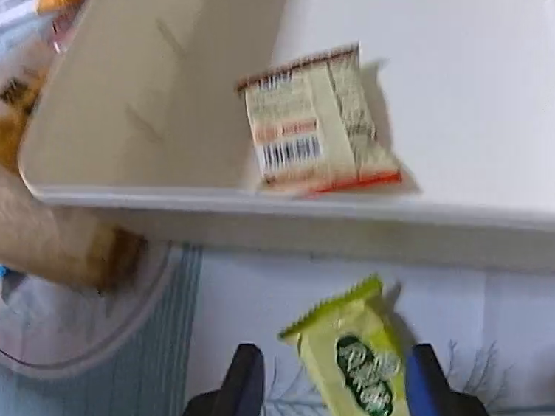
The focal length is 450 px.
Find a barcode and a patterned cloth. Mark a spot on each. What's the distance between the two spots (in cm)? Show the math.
Barcode: pixel (291, 152), depth ≈ 21.2 cm
Patterned cloth: pixel (517, 322), depth ≈ 19.3 cm
Gap in the image plane ≈ 13.1 cm
Depth gap = 21.2 − 19.3 = 1.9 cm
Distance = √(gap in the image plane² + depth gap²) = √(13.1² + 1.9²) = 13.2 cm
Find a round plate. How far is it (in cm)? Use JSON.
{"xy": [67, 322], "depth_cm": 22.4}
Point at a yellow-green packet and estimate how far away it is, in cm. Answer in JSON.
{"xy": [359, 370], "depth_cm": 18.1}
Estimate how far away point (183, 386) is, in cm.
20.5
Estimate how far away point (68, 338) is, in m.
0.22
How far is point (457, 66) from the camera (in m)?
0.23
